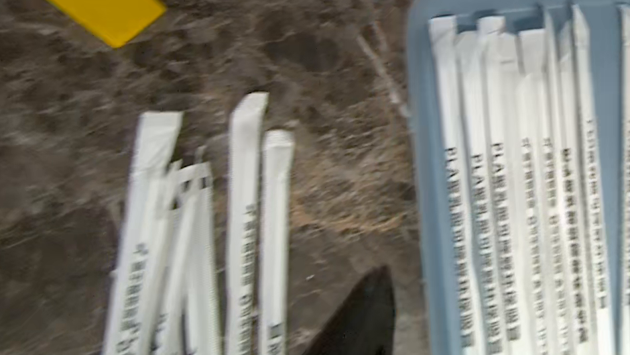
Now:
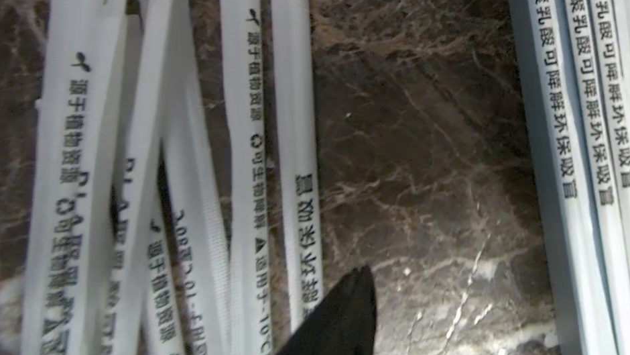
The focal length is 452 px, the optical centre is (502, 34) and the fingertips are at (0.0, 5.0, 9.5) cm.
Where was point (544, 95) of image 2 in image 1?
[449, 266]
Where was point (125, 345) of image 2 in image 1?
out of view
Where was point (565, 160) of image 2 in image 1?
[465, 316]
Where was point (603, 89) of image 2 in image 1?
[497, 261]
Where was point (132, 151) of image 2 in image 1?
[166, 308]
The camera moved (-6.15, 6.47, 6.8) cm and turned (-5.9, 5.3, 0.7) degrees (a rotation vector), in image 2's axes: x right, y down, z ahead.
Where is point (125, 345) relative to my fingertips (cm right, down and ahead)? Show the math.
Same point in image 1: out of view, so can't triangulate
Depth by eye ≈ 12.3 cm
Right of the camera ≈ -10.3 cm
Down from the camera ≈ 8.0 cm
Offset = (right, down, depth) - fingertips = (-10.3, 8.0, 12.3) - (0.0, 5.0, 9.5) = (-10.3, 3.0, 2.8) cm
Would the fingertips close on that exact spot? no
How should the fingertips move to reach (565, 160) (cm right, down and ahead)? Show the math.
Same point in image 1: (465, 316)
Lens distortion: small
With the camera's turn undone = (465, 316) rotated by (5.9, -5.3, -0.7) degrees = (429, 258)
Disparity in x = 429 - 565 = -136 px
Pixels from centre = 429 - 502 = -73 px
Depth = (focal length * move right - pixels from centre * move ahead) / disparity = (452 * (-6.15) - (-73) * 6.8) / (-136) = (-2779.8 - (-496.4)) / (-136) = -2283.4 / (-136) = 16.8 cm
Right of the camera ≈ 2.4 cm
Down from the camera ≈ 4.4 cm
Offset = (right, down, depth) - fingertips = (2.4, 4.4, 16.8) - (0.0, 5.0, 9.5) = (2.4, -0.6, 7.3) cm
Would the fingertips close on that exact spot? no
